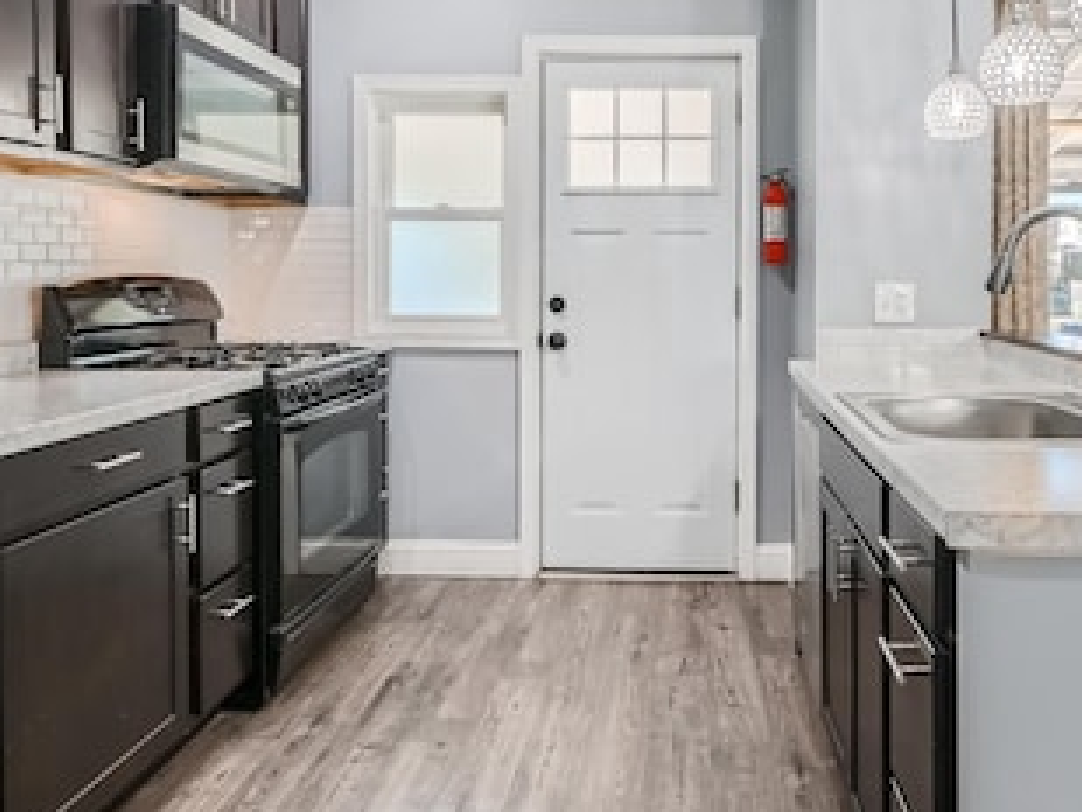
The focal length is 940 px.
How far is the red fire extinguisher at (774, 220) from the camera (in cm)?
362.4
